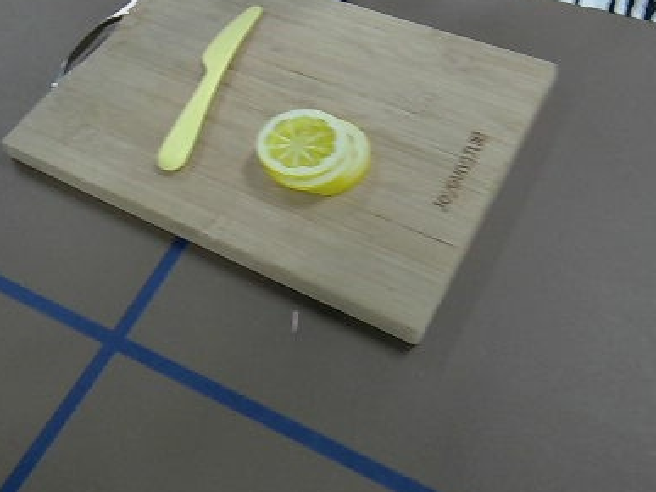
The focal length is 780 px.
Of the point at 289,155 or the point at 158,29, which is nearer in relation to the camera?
the point at 289,155

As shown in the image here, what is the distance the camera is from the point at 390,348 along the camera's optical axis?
46.4 centimetres

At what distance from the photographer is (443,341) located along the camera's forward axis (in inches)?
18.31

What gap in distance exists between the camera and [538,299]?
18.82 inches

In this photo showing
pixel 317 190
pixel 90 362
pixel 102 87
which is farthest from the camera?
pixel 102 87

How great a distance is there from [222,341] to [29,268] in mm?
144

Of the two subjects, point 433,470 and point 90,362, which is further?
point 90,362

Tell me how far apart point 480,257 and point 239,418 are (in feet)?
0.581

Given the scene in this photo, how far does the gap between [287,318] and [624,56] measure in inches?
12.54

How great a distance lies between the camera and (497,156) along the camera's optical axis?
0.519 meters

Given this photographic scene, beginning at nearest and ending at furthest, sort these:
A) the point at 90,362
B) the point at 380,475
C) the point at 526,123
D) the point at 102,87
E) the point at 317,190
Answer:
the point at 380,475 < the point at 90,362 < the point at 317,190 < the point at 526,123 < the point at 102,87

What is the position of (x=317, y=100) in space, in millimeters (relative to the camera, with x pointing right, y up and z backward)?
(-7, 103, -553)

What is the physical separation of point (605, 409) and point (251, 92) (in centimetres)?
30.9

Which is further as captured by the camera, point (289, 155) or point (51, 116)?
point (51, 116)

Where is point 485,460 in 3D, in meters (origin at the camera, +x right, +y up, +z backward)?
(0.082, -0.112, -0.427)

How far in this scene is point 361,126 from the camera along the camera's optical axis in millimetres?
538

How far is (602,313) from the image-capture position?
0.472 metres

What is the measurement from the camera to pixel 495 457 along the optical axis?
428 millimetres

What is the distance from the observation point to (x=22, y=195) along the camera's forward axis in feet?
1.766

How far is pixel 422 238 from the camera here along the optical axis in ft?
1.594

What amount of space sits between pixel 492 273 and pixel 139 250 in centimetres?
22.5

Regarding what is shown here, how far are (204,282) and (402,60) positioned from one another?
0.221m

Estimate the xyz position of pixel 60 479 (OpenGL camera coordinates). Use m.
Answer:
(-0.147, -0.128, -0.429)
